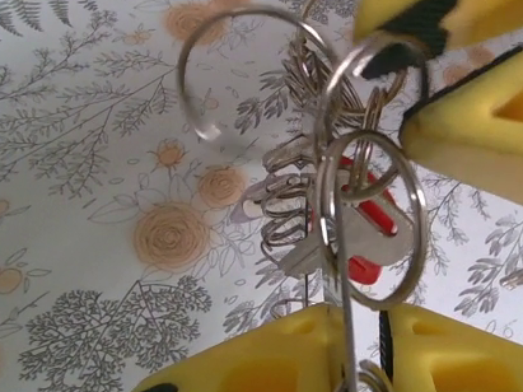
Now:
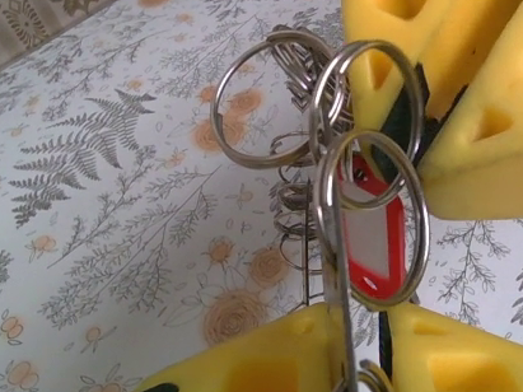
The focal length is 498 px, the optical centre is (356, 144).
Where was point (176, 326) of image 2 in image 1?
[102, 223]
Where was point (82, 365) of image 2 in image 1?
out of view
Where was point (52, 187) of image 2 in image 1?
out of view
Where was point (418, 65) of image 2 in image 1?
moved
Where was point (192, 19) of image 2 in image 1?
out of view
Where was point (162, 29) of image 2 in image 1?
out of view
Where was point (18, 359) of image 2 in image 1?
out of view
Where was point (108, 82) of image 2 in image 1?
out of view
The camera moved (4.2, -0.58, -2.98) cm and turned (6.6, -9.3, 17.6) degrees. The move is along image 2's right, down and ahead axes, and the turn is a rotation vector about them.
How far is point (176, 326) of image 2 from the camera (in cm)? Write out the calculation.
Match in image 1: (102, 223)
Lens distortion: small
Without the rotation = (102, 223) rotated by (-6.6, 9.3, -17.6) degrees = (232, 335)
Shift in x = 232 − 176 = 56 px
Pixels from centre = 232 − 356 = -124 px
Depth = (focal length × move right − pixels from centre × move ahead) / shift = (498 × 4.2 − (-124) × (-2.98)) / 56 = (2091.6 − 369.52) / 56 = 1722.08 / 56 = 30.8 cm
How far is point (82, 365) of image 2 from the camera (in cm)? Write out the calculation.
Match in image 1: out of view, so can't triangulate
Depth ≈ 29.3 cm
